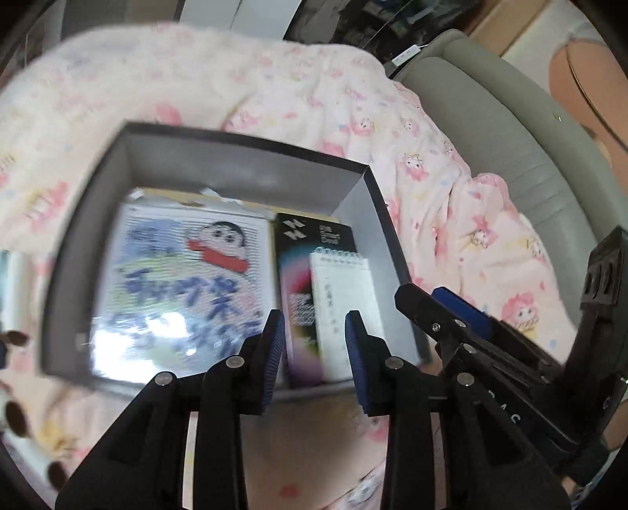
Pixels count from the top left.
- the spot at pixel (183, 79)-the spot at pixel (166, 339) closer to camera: The spot at pixel (166, 339)
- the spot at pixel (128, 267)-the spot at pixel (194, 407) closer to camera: The spot at pixel (194, 407)
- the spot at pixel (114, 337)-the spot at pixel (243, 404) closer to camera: The spot at pixel (243, 404)
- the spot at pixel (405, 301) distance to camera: 15.2 cm
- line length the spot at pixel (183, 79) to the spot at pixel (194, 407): 48.7 cm
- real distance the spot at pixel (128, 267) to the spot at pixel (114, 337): 6.7 cm
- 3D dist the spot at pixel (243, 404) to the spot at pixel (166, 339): 14.5 cm
